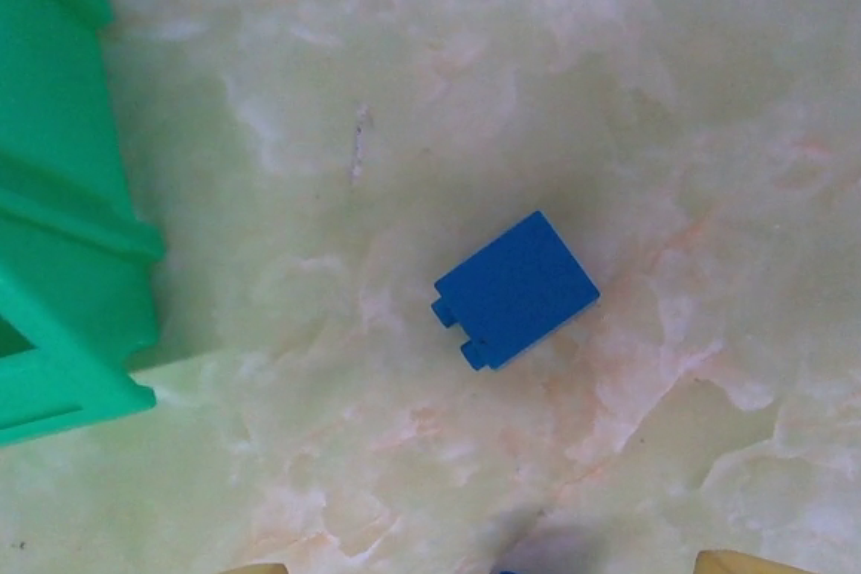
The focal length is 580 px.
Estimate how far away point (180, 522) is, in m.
0.19
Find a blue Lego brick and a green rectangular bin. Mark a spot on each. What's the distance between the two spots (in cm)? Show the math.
Blue Lego brick: pixel (524, 286), depth ≈ 17.0 cm
Green rectangular bin: pixel (78, 253), depth ≈ 16.0 cm
Offset across the image ≈ 12.6 cm
Depth offset = 17.0 - 16.0 = 1.0 cm
Straight-line distance = √(offset across the image² + depth offset²) = √(12.6² + 1.0²) = 12.6 cm
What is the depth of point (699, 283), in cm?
17.8
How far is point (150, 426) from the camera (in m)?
0.20
